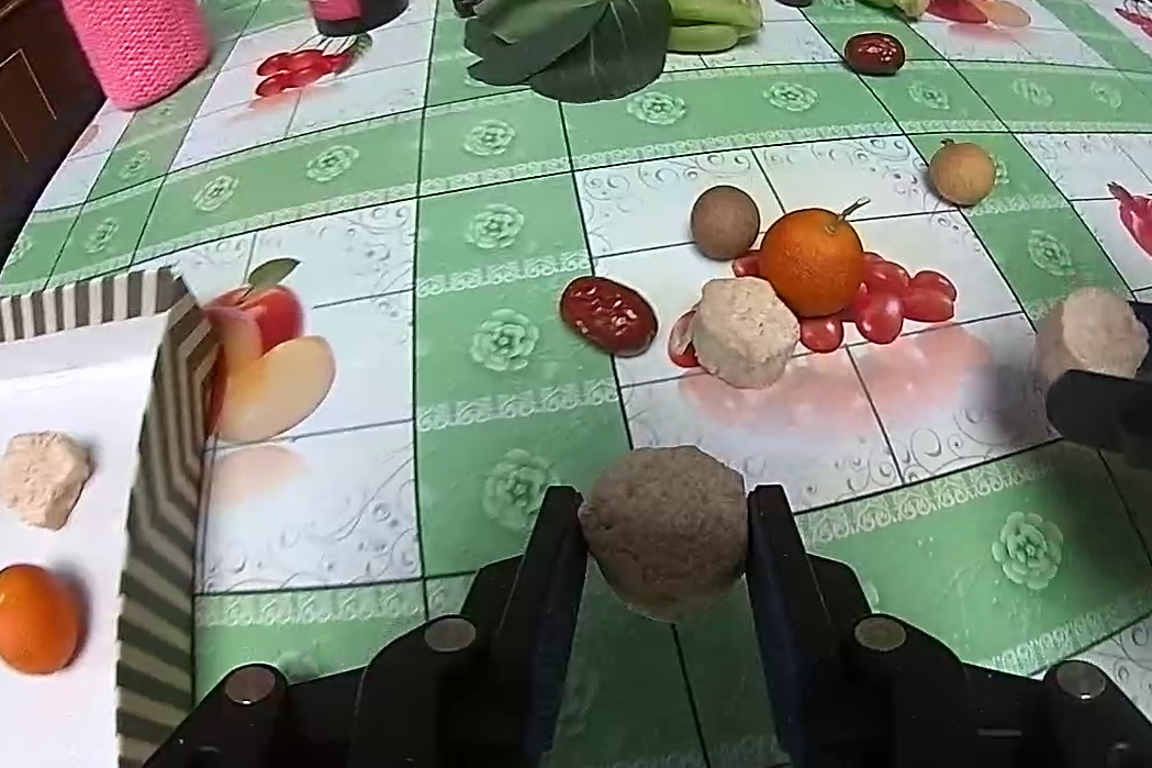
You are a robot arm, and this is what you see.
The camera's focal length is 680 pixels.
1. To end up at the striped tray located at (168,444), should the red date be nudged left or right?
left
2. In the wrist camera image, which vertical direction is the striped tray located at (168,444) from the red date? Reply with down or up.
down
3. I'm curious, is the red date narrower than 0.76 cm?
no
